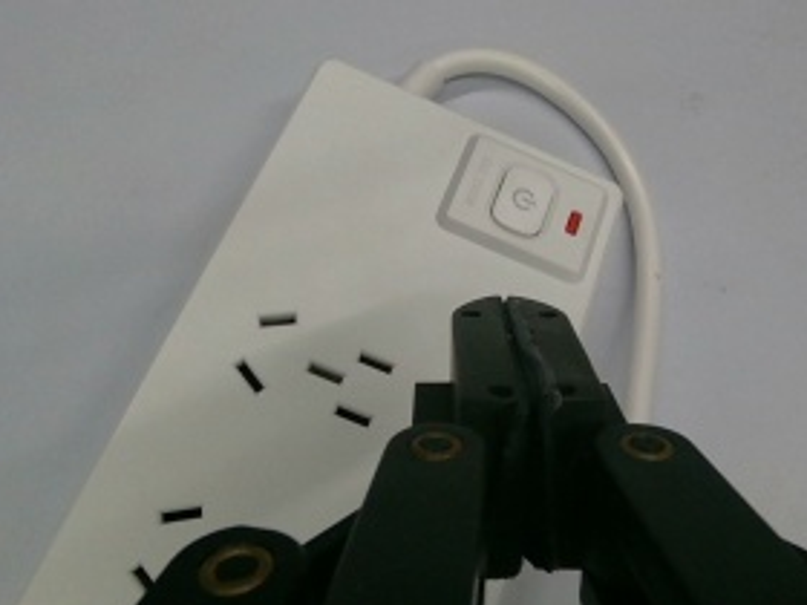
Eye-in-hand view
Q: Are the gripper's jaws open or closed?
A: Closed, or very nearly so.
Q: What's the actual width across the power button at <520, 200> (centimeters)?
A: Approximately 1.3 cm.
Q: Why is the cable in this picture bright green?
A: The cable is actually white, not green.
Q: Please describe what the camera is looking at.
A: A pale power strip with socket slots and a switch lies at an angle on a plain light surface, its cord curving around one corner. A dark gripper reaches in from the bottom of the view, in front of part of the strip.
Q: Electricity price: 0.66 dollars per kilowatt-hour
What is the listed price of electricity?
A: The listed price is 0.66 dollars per kilowatt-hour.
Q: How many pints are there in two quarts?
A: Four pints.
